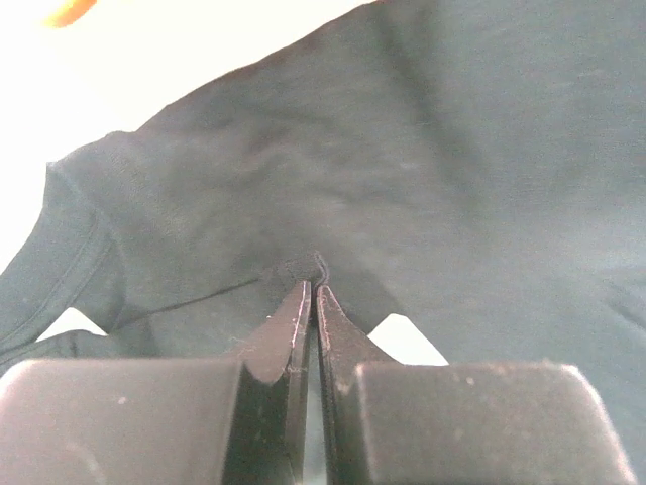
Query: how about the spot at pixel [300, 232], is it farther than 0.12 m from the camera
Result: yes
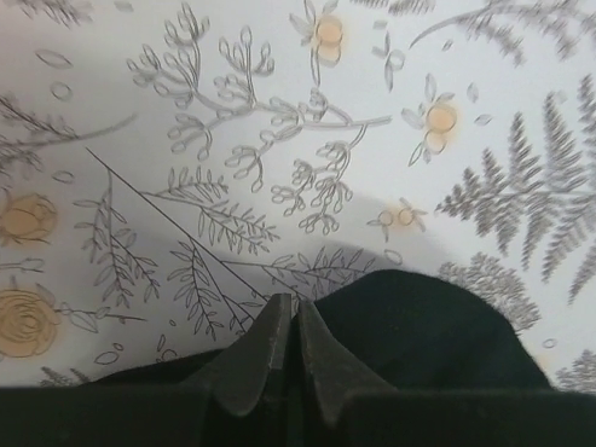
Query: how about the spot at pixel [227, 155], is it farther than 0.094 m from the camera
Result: yes
